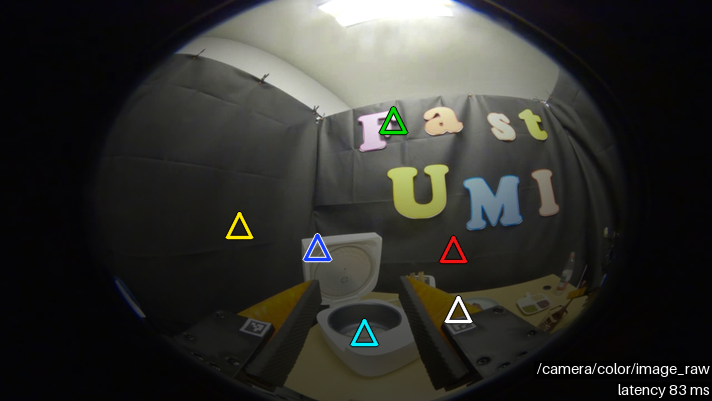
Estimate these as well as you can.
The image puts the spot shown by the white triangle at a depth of 3.1 in.
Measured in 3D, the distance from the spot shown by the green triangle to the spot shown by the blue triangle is 43.5 in.
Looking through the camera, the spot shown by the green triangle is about 44.3 in away.
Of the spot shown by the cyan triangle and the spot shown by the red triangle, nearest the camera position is the spot shown by the cyan triangle.
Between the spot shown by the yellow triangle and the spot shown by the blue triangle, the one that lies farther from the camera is the spot shown by the yellow triangle.
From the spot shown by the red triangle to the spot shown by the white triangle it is 37.1 in.
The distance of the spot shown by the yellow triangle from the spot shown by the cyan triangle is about 30.2 in.
